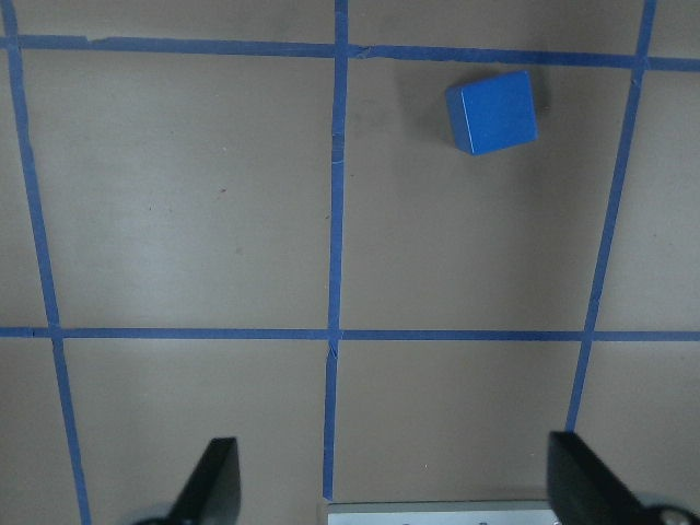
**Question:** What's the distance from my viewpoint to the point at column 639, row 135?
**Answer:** It's 0.421 m away.

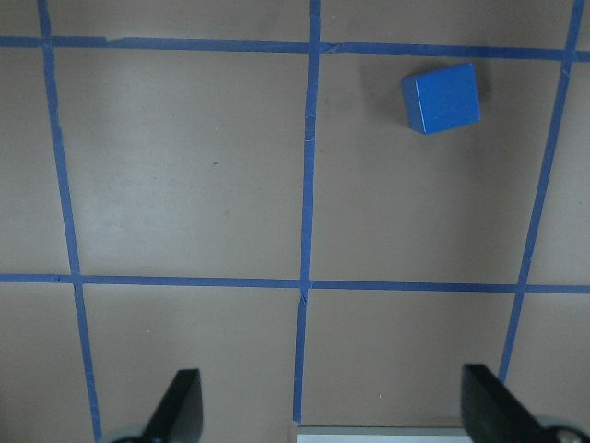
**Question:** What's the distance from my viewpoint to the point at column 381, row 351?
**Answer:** It's 0.495 m away.

